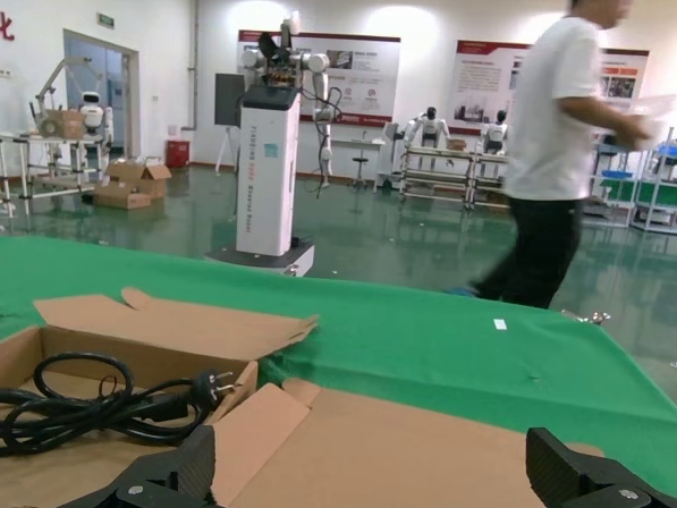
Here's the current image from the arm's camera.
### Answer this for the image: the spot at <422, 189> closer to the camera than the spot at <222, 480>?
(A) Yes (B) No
(B)

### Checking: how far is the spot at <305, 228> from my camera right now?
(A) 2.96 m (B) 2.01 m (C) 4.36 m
(C)

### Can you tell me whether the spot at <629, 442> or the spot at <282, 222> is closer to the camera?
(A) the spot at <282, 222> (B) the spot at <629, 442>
(B)

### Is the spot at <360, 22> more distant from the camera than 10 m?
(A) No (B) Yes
(A)

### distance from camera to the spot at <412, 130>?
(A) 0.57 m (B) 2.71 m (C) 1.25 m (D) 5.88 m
(D)

